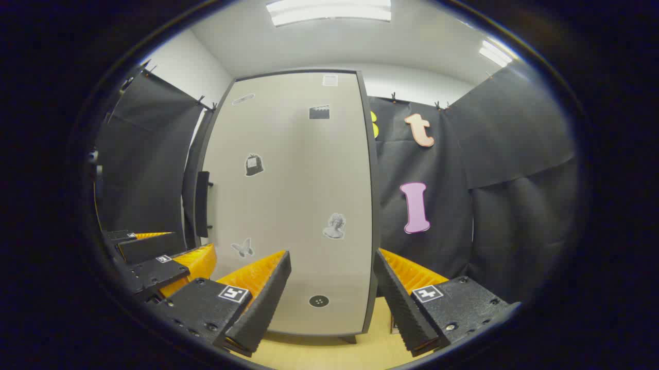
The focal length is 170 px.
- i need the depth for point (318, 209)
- approximately 11.8 inches
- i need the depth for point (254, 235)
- approximately 11.8 inches
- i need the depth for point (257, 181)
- approximately 12.1 inches
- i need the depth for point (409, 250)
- approximately 30.9 inches
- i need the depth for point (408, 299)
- approximately 2.8 inches
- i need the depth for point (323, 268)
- approximately 11.6 inches
